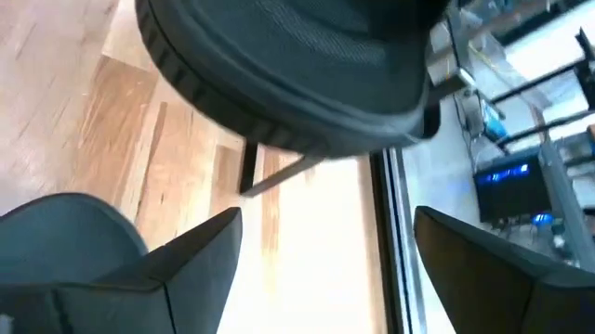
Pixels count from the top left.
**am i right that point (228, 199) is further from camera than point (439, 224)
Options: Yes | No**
Yes

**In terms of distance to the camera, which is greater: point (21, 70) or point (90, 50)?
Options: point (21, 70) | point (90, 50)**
point (90, 50)

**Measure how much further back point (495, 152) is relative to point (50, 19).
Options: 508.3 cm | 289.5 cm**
289.5 cm

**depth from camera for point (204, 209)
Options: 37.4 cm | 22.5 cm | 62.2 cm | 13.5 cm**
22.5 cm

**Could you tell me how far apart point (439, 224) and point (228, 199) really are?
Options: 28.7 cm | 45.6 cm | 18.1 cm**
18.1 cm

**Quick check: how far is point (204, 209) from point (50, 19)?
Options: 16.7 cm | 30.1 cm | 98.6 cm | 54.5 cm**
16.7 cm

